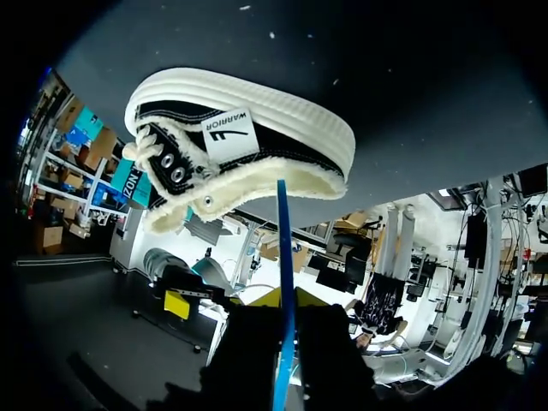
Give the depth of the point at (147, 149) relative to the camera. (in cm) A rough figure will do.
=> 11 centimeters.
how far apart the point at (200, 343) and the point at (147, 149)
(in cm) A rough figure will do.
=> 376 centimeters.
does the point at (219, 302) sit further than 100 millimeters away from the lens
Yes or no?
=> Yes.
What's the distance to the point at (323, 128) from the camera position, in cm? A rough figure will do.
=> 11 centimeters.
